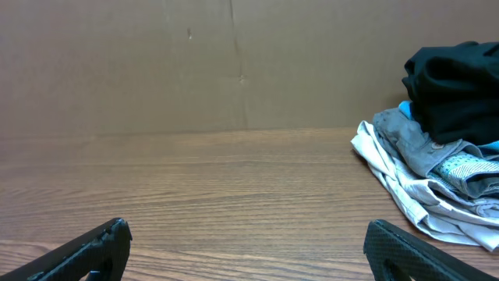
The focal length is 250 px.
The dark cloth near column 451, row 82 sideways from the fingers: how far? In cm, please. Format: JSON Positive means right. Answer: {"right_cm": 23.4}
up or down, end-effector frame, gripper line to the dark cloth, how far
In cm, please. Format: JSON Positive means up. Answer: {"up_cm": 1.1}
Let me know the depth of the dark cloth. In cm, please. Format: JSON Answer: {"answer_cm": 29.0}
